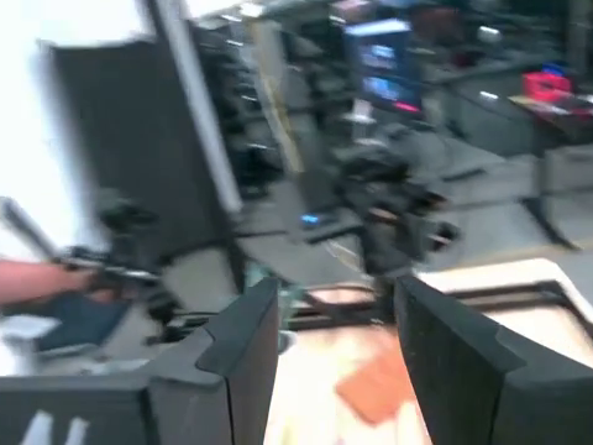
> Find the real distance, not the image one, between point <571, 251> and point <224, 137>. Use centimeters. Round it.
That's roughly 316 centimeters.
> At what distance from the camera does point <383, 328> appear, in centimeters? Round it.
It's roughly 95 centimeters from the lens.
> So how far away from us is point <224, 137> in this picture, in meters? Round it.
4.14 meters, roughly.
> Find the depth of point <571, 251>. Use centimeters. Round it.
It's about 240 centimeters away.
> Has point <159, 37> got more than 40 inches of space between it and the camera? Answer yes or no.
no
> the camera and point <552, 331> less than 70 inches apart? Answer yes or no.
yes
